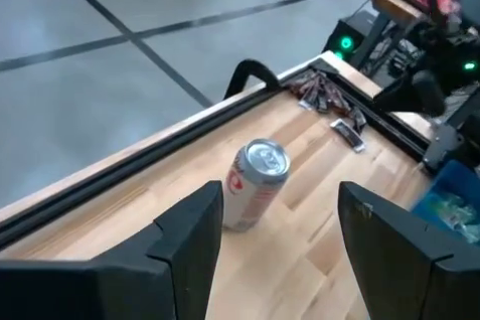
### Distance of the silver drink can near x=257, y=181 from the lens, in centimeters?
35.9

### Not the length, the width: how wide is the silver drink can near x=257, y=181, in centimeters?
6.0

